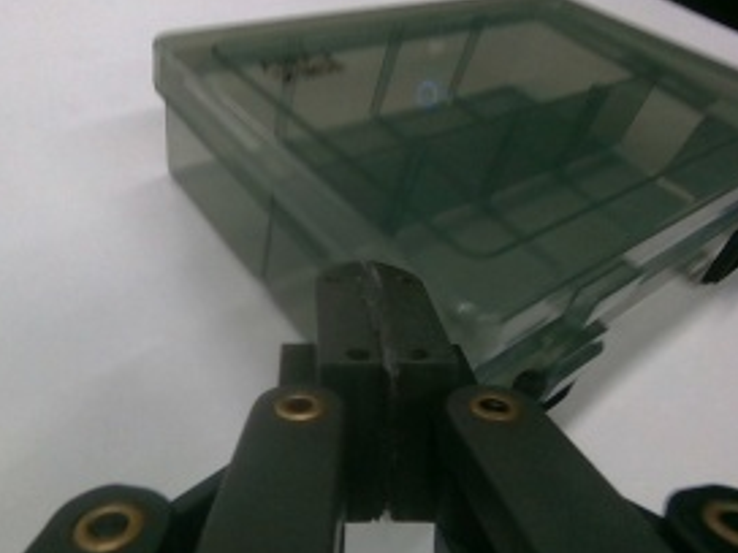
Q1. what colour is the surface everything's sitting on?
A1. the surface is white.

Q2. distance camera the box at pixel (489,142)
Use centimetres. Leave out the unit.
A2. 20.2

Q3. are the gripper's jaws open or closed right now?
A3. closed together

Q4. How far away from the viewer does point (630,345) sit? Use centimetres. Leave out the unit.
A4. 19.4

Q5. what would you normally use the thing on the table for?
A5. it's normally used for storing and sorting small items.

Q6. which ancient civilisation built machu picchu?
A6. the inca

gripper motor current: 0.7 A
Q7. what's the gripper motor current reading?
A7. 0.7 A

